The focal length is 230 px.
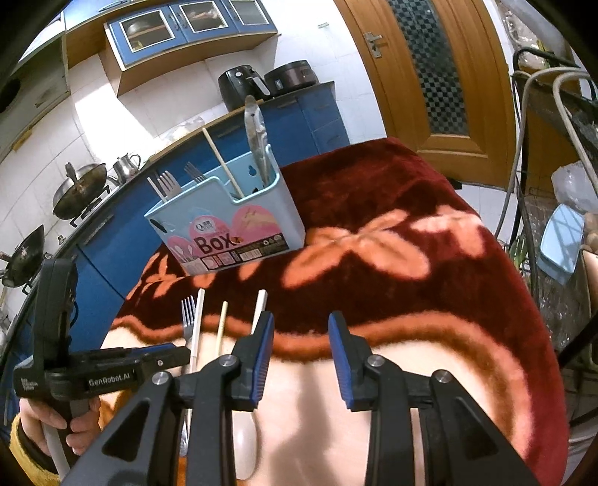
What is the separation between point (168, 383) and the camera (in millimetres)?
63

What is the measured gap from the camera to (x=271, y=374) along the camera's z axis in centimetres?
15.5

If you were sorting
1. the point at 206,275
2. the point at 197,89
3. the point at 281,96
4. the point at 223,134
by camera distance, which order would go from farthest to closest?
the point at 197,89, the point at 281,96, the point at 223,134, the point at 206,275

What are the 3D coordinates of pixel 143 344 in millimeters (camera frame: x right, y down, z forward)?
(-208, 114, 238)

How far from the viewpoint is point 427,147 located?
1.145 meters

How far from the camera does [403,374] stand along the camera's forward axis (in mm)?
69

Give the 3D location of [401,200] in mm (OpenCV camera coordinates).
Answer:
(127, -73, 260)

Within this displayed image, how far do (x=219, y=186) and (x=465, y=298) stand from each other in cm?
24.4

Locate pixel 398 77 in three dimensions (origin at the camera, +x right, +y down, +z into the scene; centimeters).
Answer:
(57.2, -105.2, 92.3)

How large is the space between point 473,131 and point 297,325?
1.448m

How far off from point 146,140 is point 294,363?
1.368 metres

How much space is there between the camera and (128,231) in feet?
2.042

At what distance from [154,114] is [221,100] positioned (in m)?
0.470

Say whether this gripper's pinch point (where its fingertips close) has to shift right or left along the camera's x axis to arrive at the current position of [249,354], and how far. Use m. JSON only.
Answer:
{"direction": "left", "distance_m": 0.022}

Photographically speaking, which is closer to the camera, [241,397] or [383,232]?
[241,397]

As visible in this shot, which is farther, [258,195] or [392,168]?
[392,168]

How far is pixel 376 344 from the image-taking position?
143 millimetres

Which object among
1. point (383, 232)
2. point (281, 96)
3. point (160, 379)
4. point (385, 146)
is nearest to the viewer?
point (160, 379)

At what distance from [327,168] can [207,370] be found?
405mm

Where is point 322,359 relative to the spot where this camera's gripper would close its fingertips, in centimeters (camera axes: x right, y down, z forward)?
(1.5, 3.4, 2.0)

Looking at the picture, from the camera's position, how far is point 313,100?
3.704 ft

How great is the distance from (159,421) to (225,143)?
0.980 m

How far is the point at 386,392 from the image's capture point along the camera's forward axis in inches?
2.42

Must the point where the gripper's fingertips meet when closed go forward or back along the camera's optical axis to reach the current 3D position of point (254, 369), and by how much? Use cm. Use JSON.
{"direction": "back", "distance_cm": 5.1}

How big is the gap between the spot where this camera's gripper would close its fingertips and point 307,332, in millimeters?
47

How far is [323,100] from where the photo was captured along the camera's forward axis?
3.912ft
